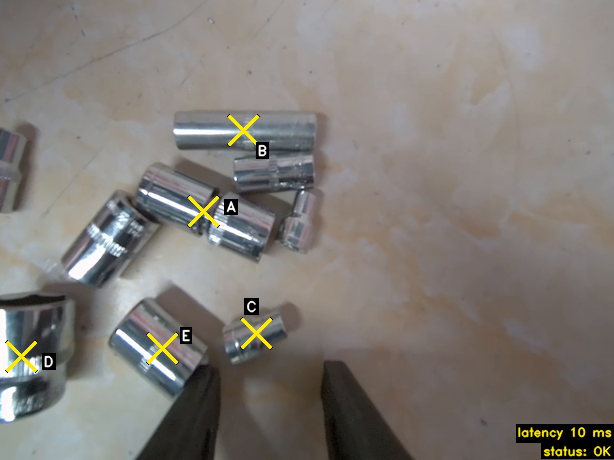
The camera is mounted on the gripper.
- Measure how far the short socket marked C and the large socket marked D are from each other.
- 67 mm
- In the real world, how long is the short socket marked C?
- 21 mm
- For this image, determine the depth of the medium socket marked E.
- 91 mm
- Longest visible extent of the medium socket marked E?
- 27 mm
